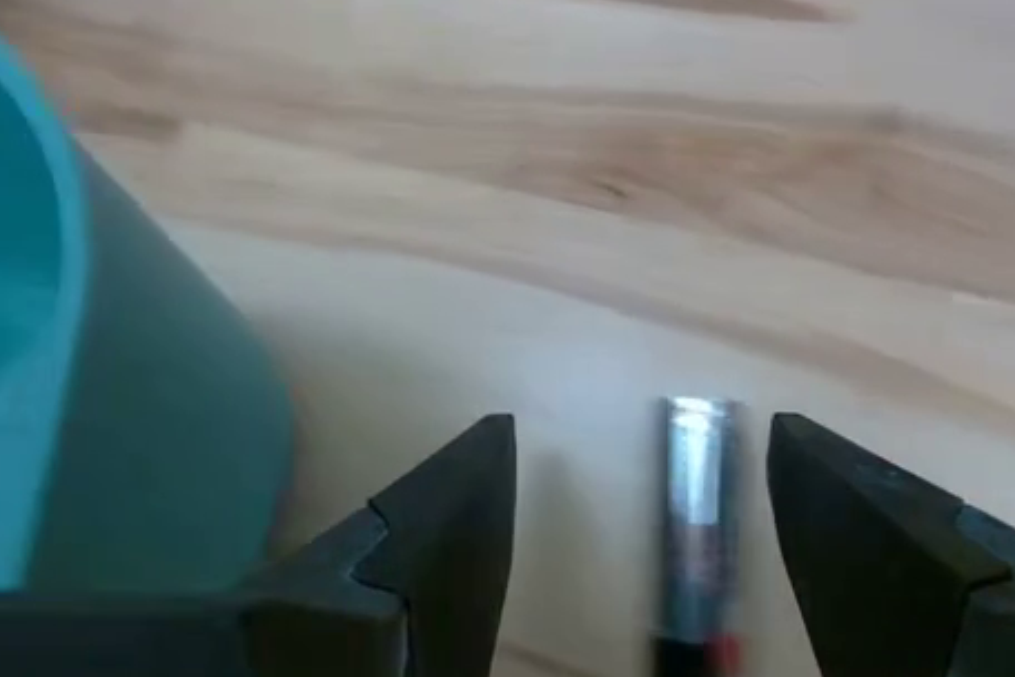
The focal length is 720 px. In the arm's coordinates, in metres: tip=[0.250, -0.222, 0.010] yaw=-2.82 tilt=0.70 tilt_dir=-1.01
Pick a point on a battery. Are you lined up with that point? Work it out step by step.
Battery: at (693, 522)
Going straight down, the gripper lands at: (649, 457)
Offset right in the image ~ 0.006 m
Offset up in the image ~ -0.010 m
Image right, in the arm's axes = (cos(yaw), sin(yaw)) = (cos(-2.82), sin(-2.82)) = (-0.949, -0.316)
Image up, in the arm's axes = (-sin(yaw), cos(yaw)) = (0.316, -0.949)
Move = offset right * image right + offset up * image up = 0.006 * (-0.949, -0.316) + (-0.010) * (0.316, -0.949) = (-0.009, 0.008) m
Goal = tip + move = (0.250, -0.222) + (-0.009, 0.008) = (0.241, -0.214) m
Length of the move = sqrt((-0.009)**2 + 0.008**2) = 0.012 m
Lined up (within 0.02 m)? 0.012 < 0.02, so yes
